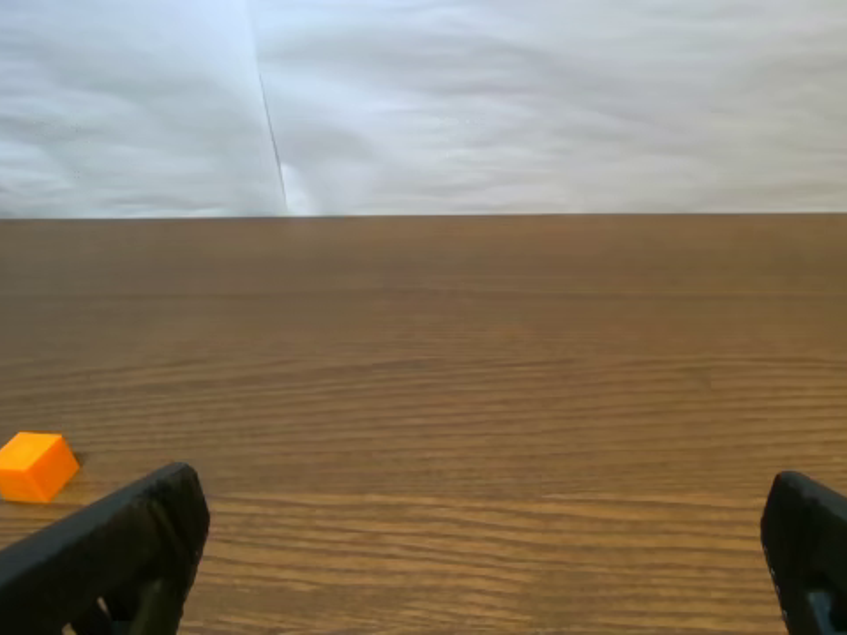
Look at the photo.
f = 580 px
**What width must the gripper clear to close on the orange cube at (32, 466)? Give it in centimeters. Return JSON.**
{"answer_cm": 4.2}

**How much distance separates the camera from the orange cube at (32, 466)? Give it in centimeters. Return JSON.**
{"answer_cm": 30.6}

